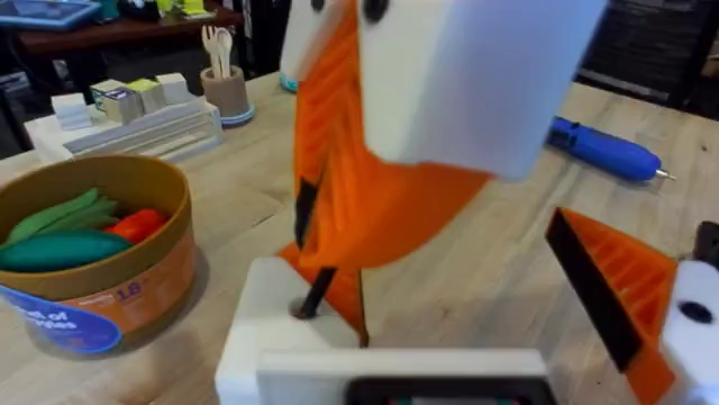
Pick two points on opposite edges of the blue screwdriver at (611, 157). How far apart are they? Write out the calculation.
Actual span ≈ 4.6 cm
Endpoints: (607, 171), (618, 138)
Span in pixels = √((618 - 607)² + (171 - 138)²) = 35 px
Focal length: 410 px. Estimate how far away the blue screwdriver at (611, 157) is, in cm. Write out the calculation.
Distance = focal length · actual span / span in pixels = 410 · 4.6 / 35 = 53.9 cm
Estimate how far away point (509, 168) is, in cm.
9.2
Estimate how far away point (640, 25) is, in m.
1.45
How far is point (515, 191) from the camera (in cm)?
51.3
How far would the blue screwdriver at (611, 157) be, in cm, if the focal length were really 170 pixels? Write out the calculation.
Distance = focal length · actual span / span in pixels = 170 · 4.6 / 35 = 22.3 cm
